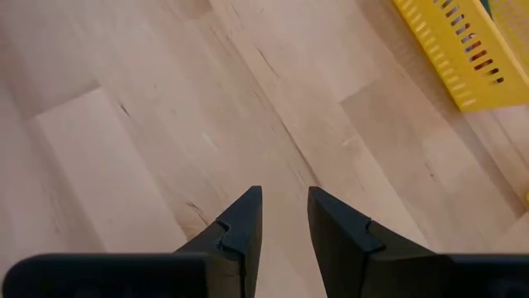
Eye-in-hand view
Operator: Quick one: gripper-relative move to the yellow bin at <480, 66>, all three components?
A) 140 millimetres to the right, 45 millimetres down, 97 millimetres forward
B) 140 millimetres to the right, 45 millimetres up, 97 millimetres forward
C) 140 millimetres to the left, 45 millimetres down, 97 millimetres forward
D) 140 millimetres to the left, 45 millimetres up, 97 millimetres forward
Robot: B
